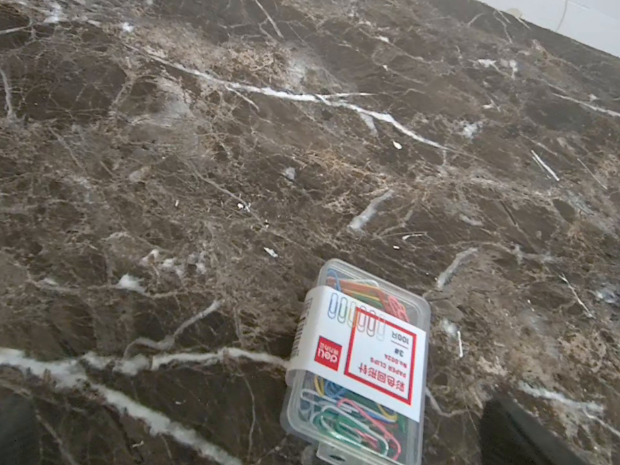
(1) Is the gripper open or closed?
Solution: The gripper appears open, with its dark fingers apart at the bottom edges.
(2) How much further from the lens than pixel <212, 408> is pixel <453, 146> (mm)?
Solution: About 131 millimeters.
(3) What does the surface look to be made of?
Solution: It looks like dark brown marble with white veins.
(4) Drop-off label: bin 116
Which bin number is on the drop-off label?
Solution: Bin 116
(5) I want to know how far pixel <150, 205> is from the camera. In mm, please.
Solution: About 212 millimeters.
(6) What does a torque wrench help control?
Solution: It helps control how tightly a bolt or nut is fastened.
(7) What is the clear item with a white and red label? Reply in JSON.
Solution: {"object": "box of paper clips"}
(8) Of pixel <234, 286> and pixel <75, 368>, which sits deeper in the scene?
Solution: Pixel <234, 286>.
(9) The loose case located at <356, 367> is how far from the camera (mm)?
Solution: About 186 millimeters.
